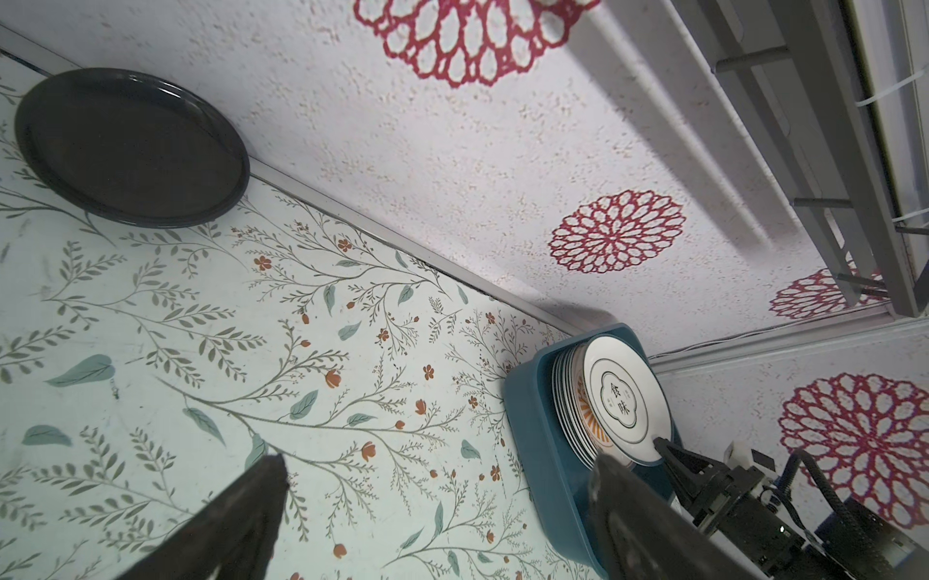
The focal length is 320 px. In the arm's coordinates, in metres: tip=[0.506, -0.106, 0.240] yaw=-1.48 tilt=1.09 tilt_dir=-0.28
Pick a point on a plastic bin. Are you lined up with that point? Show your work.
Plastic bin: pixel (556, 472)
Where the gripper would land, going straight down: (264, 478)
Gap right in the picture ≈ 0.288 m
Gap up in the picture ≈ 0.004 m
Picture right, in the arm's axes = (cos(yaw), sin(yaw)) = (cos(-1.48), sin(-1.48)) = (0.091, -0.996)
Picture up, in the arm's axes = (-sin(yaw), cos(yaw)) = (0.996, 0.091)
Move = gap right × picture right + gap up × picture up = 0.288 × (0.091, -0.996) + 0.004 × (0.996, 0.091) = (0.030, -0.286) m
Goal = tip + move = (0.506, -0.106) + (0.030, -0.286) = (0.536, -0.392) m
Length of the move = √(0.030² + (-0.286)²) = 0.288 m
Lined up (within 0.02 m)? 0.288 ≥ 0.02, so no
